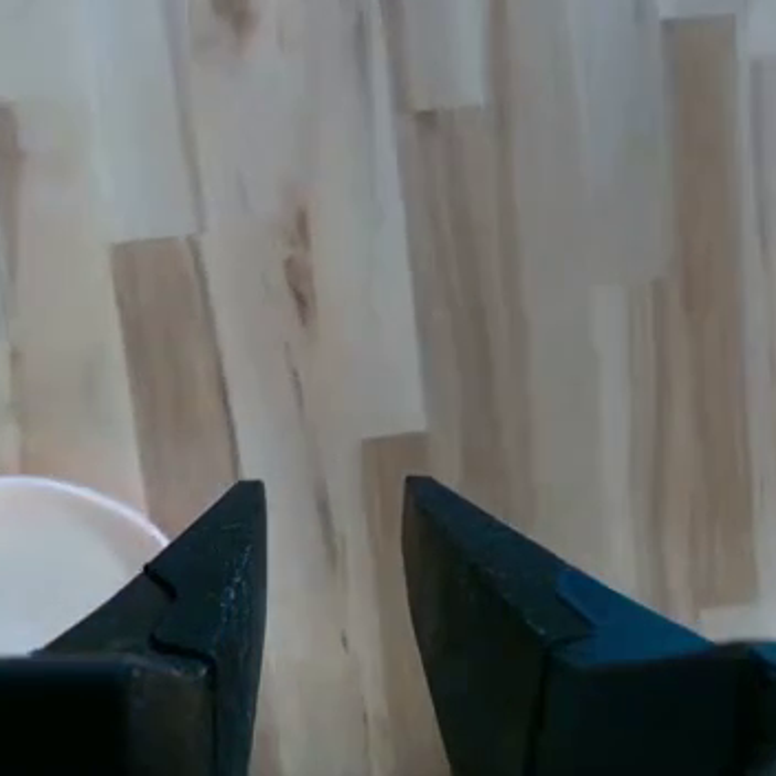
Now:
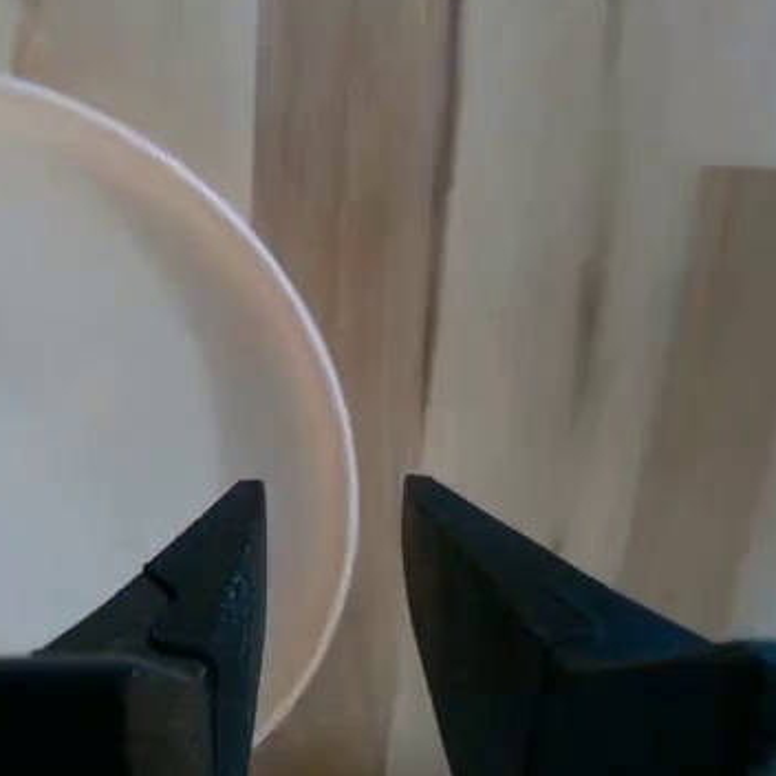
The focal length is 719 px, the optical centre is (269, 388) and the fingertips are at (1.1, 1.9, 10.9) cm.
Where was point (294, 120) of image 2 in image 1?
[160, 457]
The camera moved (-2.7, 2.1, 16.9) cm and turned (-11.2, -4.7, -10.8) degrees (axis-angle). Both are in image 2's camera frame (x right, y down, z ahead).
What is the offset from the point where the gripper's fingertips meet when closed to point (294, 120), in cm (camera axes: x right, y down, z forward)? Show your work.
Same point in image 1: (160, 457)
Lens distortion: small
With the camera's turn undone = (160, 457) rotated by (11.2, 4.7, 10.8) degrees = (222, 301)
Shift in y = 301 - 120 = 181 px
Pixels from centre = 301 - 388 = -87 px
Depth = (focal length × move down - pixels from centre × move ahead) / shift = (719 × 2.1 - (-87) × 16.9) / 181 = (1509.9 - (-1470.3)) / 181 = 2980.2 / 181 = 16.5 cm
Right of the camera = (x - centre x) × depth / focal length = (294 - 269) × 16.5 / 719 = 0.6 cm
Down from the camera = (y - centre y) × depth / focal length = (120 - 388) × 16.5 / 719 = -6.2 cm
Offset = (right, down, depth) - fingertips = (0.6, -6.2, 16.5) - (1.1, 1.9, 10.9) = (-0.5, -8.1, 5.6) cm
Between the fingers? no
